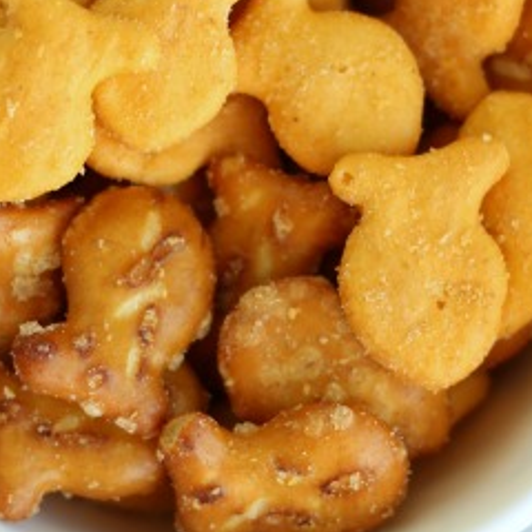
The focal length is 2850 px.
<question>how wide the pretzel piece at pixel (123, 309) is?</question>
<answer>0.012 m</answer>
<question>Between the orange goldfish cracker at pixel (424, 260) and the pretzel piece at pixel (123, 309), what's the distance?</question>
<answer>0.025 m</answer>
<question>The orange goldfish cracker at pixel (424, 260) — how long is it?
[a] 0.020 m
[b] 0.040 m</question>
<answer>a</answer>
